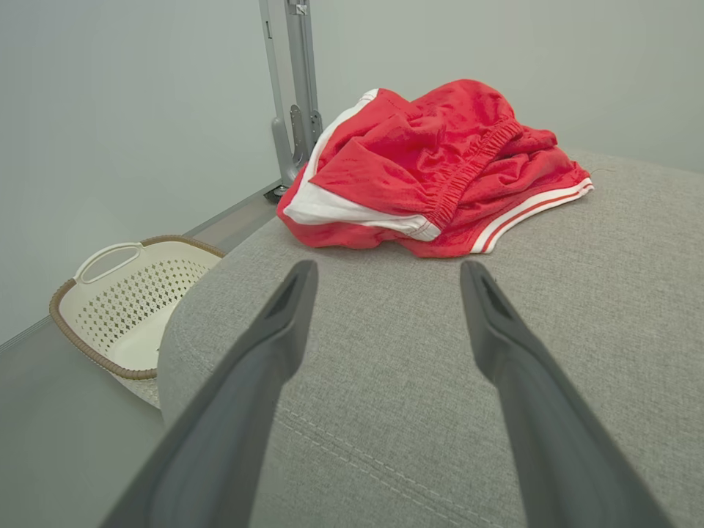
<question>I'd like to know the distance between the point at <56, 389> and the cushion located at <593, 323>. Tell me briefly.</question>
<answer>Roughly 680 mm.</answer>
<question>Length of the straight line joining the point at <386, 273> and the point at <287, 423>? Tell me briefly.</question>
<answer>Estimated: 117 mm.</answer>
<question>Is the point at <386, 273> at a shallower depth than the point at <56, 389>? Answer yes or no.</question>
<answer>Yes.</answer>
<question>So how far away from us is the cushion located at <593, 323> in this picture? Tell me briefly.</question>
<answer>Estimated at 215 mm.</answer>
